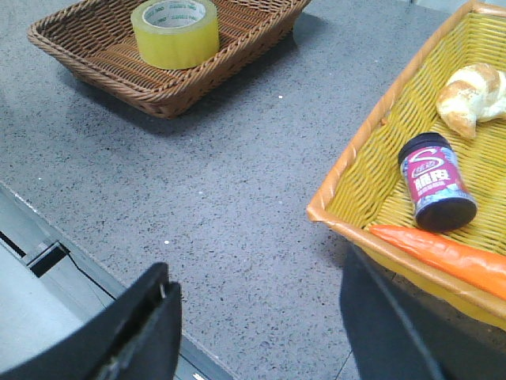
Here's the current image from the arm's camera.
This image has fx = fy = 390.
Which is nearer to the fingers' tips: the croissant or the yellow basket at pixel 362,193? Reply in plain English. -> The yellow basket is the closer one.
How far is it from the fingertips to the small jar? Reply in plain English. -> Around 253 mm to the small jar.
How far should the hand move laterally to line up with the carrot? Reply in plain English. -> My estimate is 164 mm to the right.
Determine the axial distance between the fingertips and the carrot. Reply in plain English. -> Roughly 148 mm ahead of the tips.
